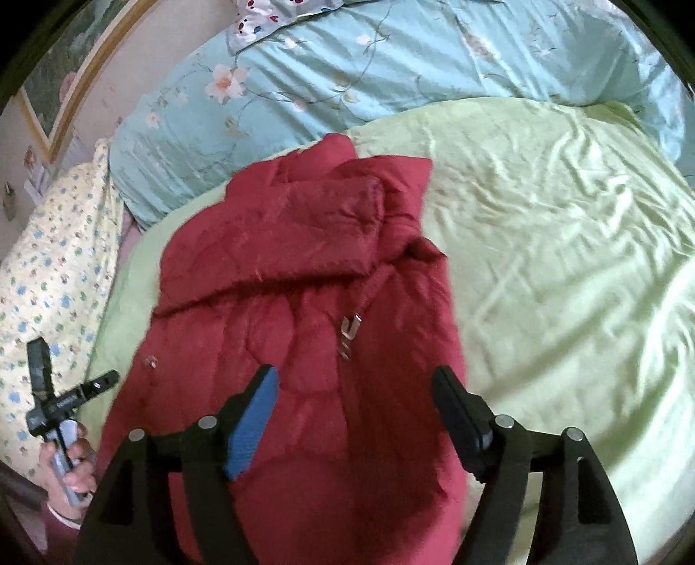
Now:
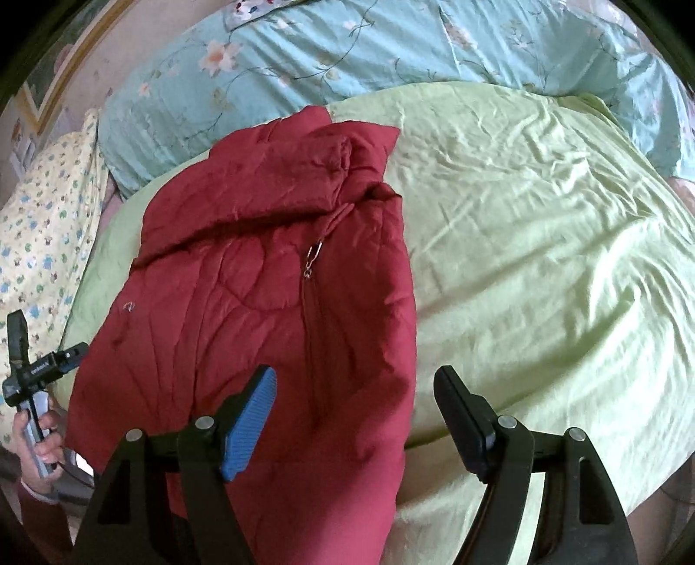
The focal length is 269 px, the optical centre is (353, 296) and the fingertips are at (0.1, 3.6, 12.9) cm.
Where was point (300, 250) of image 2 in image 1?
[336, 321]
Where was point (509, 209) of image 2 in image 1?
[560, 262]
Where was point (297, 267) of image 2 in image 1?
[334, 344]
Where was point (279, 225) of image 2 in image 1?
[308, 286]
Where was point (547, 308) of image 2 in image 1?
[598, 388]
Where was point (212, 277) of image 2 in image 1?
[238, 344]
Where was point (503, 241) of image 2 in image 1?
[558, 308]
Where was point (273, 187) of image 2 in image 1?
[298, 242]
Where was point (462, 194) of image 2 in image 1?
[510, 243]
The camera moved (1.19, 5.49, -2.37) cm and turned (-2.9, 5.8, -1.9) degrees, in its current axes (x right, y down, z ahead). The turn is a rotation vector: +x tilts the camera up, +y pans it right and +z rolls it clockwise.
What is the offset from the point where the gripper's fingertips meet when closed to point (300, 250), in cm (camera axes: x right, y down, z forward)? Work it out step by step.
Match in image 1: (336, 321)
Lens distortion: small
With the camera's turn undone = (336, 321) rotated by (2.9, -5.8, 1.9) degrees = (308, 306)
Shift in y = 306 - 250 = 56 px
Pixels from centre = 306 - 296 = 10 px
Depth = (focal length * move down - pixels from centre * move ahead) / shift = (269 * 5.49 - 10 * (-2.37)) / 56 = (1476.81 - (-23.7)) / 56 = 1500.51 / 56 = 26.8 cm
Right of the camera: about -5.4 cm
Down from the camera: about -4.7 cm
From the fingertips = (right, down, depth) - fingertips = (-5.4, -4.7, 26.8) - (0.1, 3.6, 12.9) = (-5.5, -8.3, 13.9) cm
Is that point where the fingertips would close? no
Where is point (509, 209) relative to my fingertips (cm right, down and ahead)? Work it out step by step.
Match in image 1: (560, 262)
Lens distortion: too large to triangulate
Depth: about 23.4 cm
Right of the camera: about 16.2 cm
Down from the camera: about -9.1 cm
From the fingertips = (right, down, depth) - fingertips = (16.2, -9.1, 23.4) - (0.1, 3.6, 12.9) = (16.1, -12.7, 10.5) cm
Is that point where the fingertips would close? no
